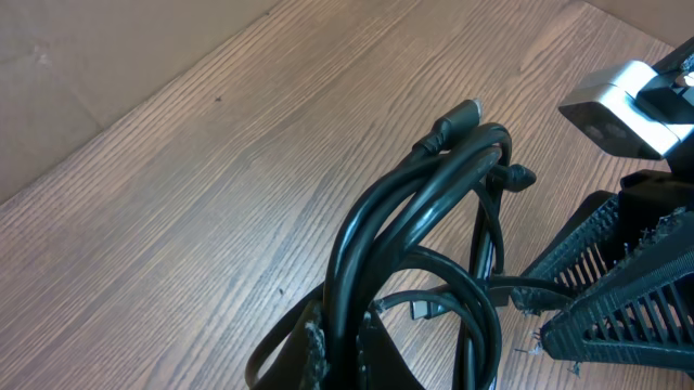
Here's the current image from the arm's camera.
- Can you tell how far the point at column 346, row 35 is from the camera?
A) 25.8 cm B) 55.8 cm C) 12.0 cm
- B
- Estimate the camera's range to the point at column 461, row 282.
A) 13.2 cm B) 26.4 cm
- A
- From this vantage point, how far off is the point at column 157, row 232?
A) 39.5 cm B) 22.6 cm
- A
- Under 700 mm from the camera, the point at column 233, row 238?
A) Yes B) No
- A
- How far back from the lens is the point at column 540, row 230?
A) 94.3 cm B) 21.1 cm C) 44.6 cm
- C
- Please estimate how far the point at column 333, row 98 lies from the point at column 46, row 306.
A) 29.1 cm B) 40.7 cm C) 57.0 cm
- B
